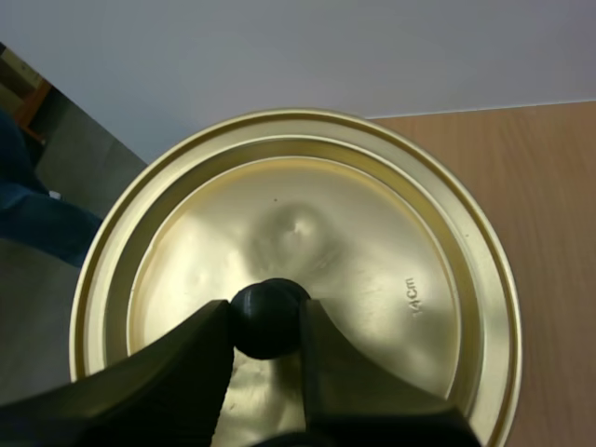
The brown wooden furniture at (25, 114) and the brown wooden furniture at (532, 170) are 2466 mm apart.
